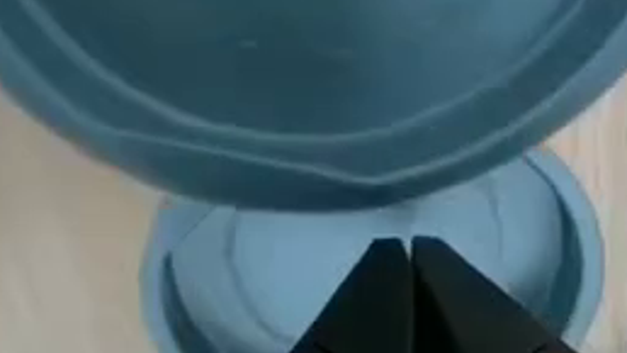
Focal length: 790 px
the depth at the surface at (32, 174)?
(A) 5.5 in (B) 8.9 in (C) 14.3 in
(A) 5.5 in
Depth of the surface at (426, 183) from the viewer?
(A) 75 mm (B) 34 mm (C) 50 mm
(A) 75 mm
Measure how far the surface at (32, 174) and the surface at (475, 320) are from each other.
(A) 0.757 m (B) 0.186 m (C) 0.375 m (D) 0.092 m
(D) 0.092 m
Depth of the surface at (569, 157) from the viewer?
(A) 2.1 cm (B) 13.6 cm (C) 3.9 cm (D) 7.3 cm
(B) 13.6 cm
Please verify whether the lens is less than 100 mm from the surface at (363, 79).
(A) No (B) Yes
(B) Yes
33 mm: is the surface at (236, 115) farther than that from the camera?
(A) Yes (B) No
(A) Yes
